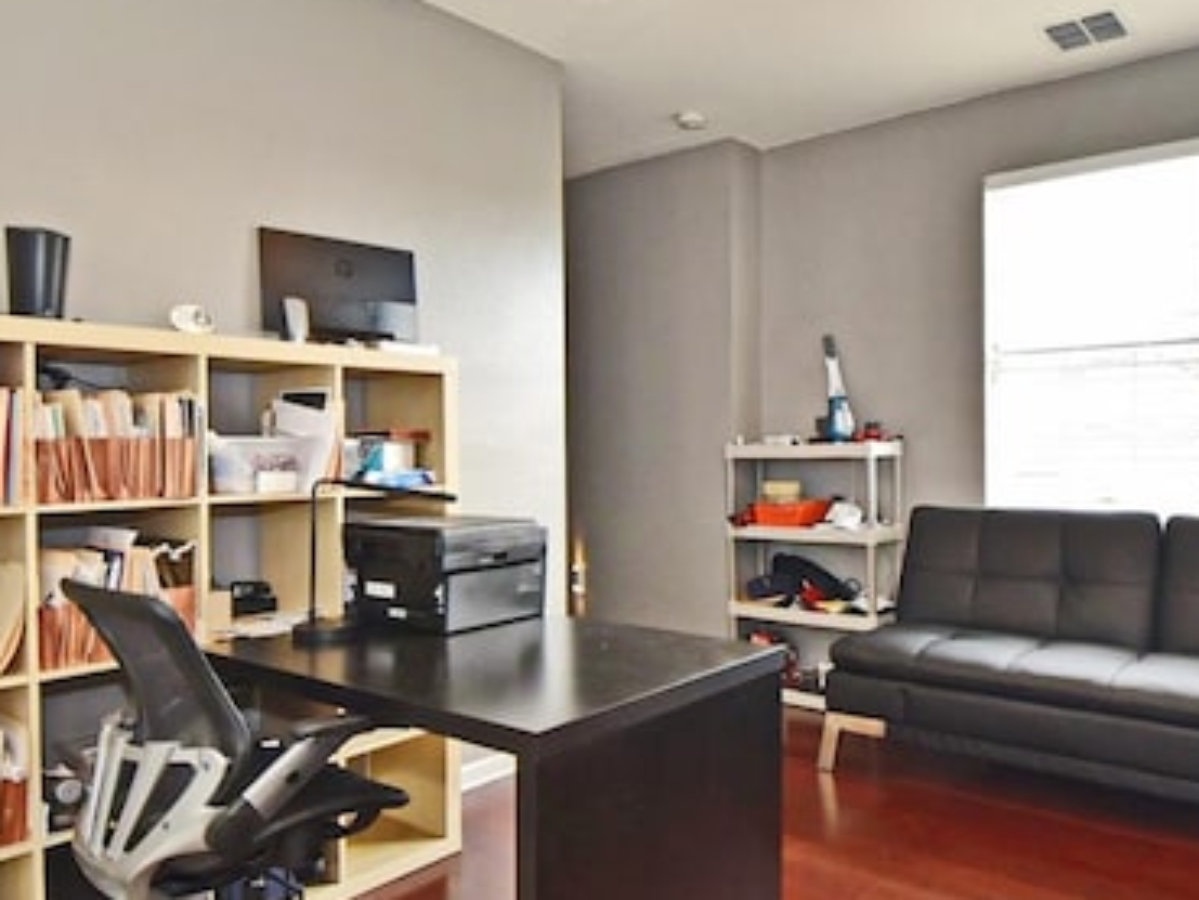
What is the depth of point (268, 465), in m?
2.504
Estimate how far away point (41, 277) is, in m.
2.123
